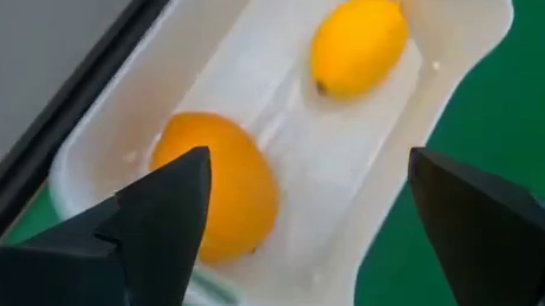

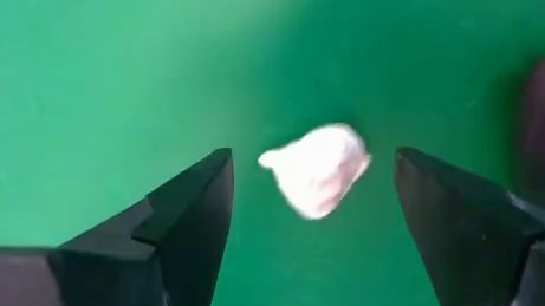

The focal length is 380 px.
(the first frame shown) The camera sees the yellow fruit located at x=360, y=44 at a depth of 21 centimetres.
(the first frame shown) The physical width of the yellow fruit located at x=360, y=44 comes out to 6 centimetres.
